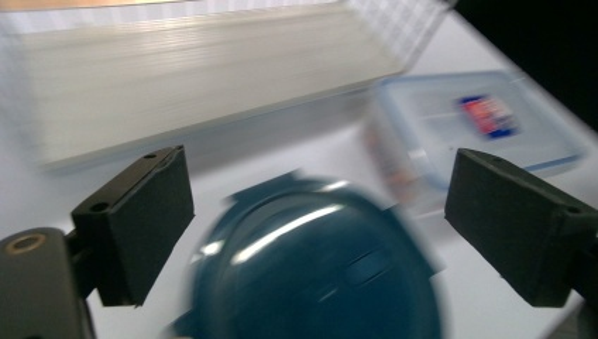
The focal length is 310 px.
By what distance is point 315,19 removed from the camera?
1.330 ft

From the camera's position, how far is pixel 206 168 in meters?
0.270

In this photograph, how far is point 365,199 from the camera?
20.7cm

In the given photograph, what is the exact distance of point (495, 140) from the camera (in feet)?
0.886

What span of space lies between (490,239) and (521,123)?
0.274 meters

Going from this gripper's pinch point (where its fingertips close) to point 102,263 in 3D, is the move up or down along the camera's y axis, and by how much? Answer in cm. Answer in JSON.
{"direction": "down", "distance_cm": 2.5}

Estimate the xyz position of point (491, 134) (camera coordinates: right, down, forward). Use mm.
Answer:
(173, -31, 273)

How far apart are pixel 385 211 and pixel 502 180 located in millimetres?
130

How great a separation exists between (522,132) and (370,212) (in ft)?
0.640

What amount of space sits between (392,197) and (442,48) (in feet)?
0.990

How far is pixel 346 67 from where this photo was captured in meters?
0.367

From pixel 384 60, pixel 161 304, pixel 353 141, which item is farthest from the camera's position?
pixel 384 60

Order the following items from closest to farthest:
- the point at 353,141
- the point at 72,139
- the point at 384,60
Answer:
the point at 72,139
the point at 353,141
the point at 384,60

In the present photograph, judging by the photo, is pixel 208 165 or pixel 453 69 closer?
pixel 208 165

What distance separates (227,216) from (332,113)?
20.0 centimetres

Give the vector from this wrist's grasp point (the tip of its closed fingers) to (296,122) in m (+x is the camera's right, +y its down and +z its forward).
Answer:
(-0.007, -0.045, 0.216)

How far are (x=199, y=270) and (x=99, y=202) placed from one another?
10.7 cm

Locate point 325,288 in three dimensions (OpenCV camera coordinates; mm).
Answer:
(14, 66, 170)

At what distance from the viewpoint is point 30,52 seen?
275 mm

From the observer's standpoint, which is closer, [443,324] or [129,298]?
[129,298]

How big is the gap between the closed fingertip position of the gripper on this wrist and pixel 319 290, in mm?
94

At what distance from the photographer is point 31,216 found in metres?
0.217

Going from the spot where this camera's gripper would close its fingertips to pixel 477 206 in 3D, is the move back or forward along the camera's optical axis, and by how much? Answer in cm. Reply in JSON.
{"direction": "back", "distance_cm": 2.1}

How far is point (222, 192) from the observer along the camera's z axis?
26.2 cm

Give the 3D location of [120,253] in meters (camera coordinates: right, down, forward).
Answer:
(-0.038, 0.018, 0.065)

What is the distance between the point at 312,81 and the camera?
340 mm

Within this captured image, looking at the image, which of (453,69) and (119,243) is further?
(453,69)
